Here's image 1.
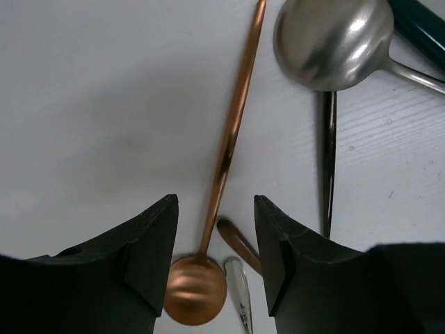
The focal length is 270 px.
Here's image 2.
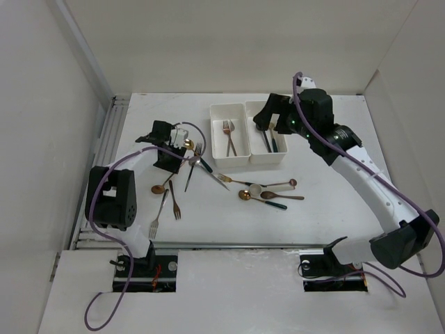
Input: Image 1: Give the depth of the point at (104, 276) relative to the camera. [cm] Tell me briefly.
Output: 6.2 centimetres, roughly.
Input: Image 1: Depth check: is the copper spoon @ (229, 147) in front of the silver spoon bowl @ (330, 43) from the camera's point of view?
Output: no
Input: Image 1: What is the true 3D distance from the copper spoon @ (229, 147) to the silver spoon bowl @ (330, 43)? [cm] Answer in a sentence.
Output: I'd say 7.4 centimetres.
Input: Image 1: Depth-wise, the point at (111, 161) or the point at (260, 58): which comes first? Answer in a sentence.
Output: The point at (260, 58) is nearer.
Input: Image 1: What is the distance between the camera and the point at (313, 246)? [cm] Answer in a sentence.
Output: It's roughly 7.6 centimetres from the lens.
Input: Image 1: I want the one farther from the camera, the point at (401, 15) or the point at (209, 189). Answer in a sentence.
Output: I'd go with the point at (209, 189).
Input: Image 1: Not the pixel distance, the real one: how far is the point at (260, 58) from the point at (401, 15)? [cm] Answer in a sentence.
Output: I get 6.5 centimetres.
